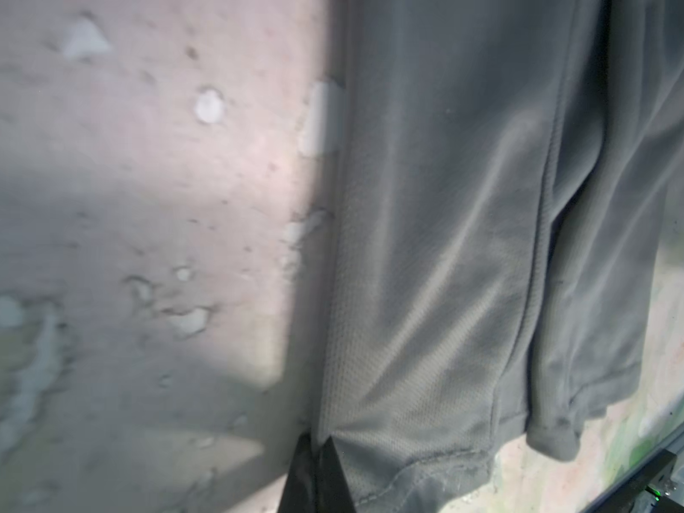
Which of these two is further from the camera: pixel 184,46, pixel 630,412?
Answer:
pixel 630,412
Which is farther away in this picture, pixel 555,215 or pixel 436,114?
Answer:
pixel 555,215
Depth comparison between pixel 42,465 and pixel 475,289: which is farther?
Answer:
pixel 475,289
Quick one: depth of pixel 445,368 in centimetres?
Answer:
~11.1 cm
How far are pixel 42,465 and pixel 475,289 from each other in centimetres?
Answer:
~13.2 cm
